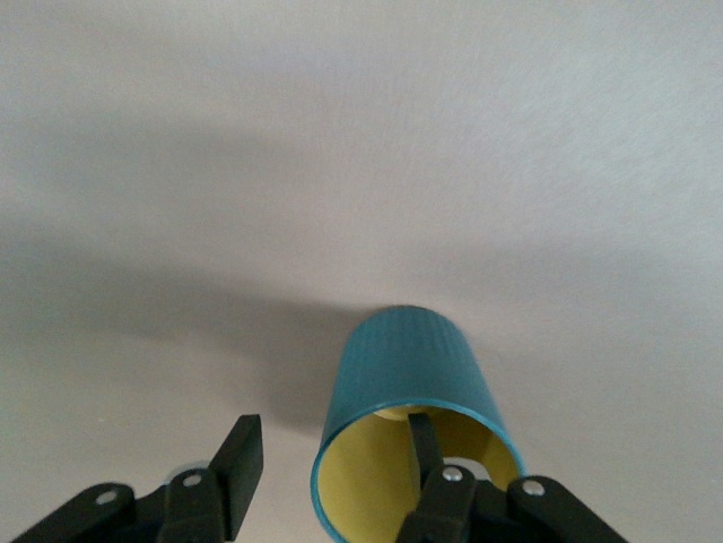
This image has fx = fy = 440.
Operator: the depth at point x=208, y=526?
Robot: It's 8.8 cm away.
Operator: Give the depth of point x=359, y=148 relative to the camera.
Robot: Point x=359, y=148 sits about 22.0 cm away.
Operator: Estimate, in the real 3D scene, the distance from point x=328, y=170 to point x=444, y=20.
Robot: Best guess: 8.8 cm.
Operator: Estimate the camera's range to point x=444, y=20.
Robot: About 20.2 cm from the camera.
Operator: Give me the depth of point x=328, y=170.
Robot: Around 22.4 cm.
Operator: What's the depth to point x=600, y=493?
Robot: It's about 27.5 cm away.
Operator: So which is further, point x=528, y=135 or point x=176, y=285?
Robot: Point x=176, y=285 lies farther out.
